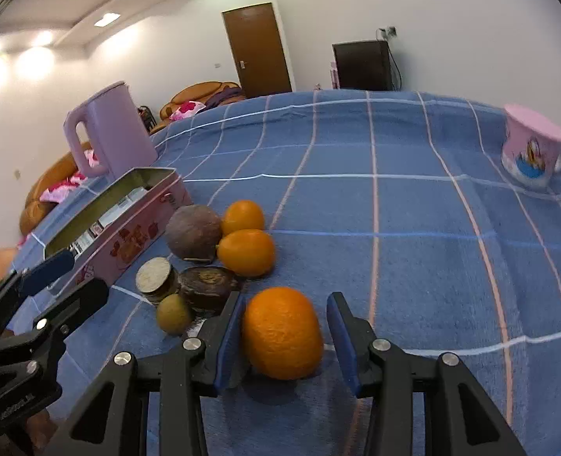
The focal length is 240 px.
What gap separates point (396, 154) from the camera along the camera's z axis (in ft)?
0.890

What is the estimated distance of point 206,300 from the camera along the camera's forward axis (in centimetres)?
14.0

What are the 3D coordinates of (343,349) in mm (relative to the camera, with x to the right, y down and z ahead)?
(24, 46, 81)

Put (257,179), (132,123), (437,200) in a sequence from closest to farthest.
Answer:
(437,200) → (257,179) → (132,123)

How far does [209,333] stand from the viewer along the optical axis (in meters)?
0.086

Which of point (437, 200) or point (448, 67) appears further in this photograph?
point (448, 67)

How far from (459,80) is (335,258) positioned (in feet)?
4.231

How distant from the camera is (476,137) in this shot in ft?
0.828

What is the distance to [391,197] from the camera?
208 millimetres

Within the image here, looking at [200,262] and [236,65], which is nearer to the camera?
[200,262]

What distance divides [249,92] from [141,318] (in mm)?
4468

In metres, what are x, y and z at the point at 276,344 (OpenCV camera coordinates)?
(-0.002, 0.048, 0.092)

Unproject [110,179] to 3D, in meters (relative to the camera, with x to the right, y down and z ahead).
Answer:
(-0.379, -0.110, 0.432)

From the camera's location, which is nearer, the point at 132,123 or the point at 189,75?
the point at 132,123

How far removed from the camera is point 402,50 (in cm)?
107.4

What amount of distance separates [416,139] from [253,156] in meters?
0.244

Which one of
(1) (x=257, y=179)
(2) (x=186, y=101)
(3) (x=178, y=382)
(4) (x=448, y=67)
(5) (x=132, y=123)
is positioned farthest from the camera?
(2) (x=186, y=101)

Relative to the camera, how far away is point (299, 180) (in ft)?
0.864

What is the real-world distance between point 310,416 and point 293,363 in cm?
3.8

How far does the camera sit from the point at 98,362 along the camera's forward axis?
0.426ft

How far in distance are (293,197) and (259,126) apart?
0.708 ft

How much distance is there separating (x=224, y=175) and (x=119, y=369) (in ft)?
0.937

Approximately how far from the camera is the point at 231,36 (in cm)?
313.0
